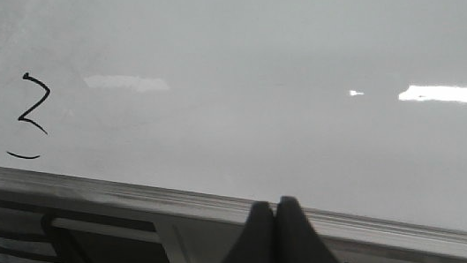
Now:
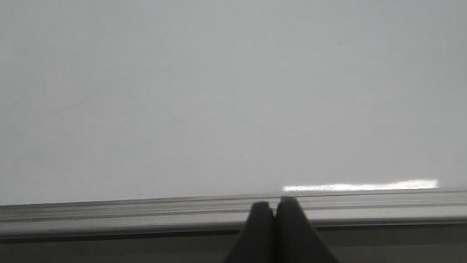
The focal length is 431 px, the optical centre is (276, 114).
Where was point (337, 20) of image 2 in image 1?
[465, 58]
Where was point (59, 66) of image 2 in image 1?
[183, 68]
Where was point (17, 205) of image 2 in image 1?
[149, 187]
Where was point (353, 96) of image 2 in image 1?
out of view
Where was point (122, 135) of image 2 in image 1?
[238, 141]
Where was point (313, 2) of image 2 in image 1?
[442, 34]
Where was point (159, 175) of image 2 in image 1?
[270, 182]
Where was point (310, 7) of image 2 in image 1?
[437, 39]
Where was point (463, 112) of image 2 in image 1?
out of view
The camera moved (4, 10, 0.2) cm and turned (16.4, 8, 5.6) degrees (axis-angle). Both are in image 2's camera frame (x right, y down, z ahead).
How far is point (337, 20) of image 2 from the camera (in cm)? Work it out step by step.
In image 1: (465, 58)
Lens distortion: small
With the camera's turn undone = (465, 58) rotated by (-16.4, -8, -5.6) degrees = (396, 167)
Shift in y = 167 - 20 = 147 px
Pixels from centre = 167 - 114 = 53 px
Depth = (focal length * move down - pixels from centre * move ahead) / shift = (431 * 10 - 53 * 0.2) / 147 = (4310 - 10.6) / 147 = 4299.4 / 147 = 29.2 cm
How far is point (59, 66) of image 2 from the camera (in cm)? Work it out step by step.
In image 1: (183, 68)
Lens distortion: small
With the camera's turn undone = (183, 68) rotated by (-16.4, -8, -5.6) degrees = (117, 206)
Shift in y = 206 - 66 = 140 px
Pixels from centre = 206 - 114 = 92 px
Depth = (focal length * move down - pixels from centre * move ahead) / shift = (431 * 10 - 92 * 0.2) / 140 = (4310 - 18.4) / 140 = 4291.6 / 140 = 30.7 cm
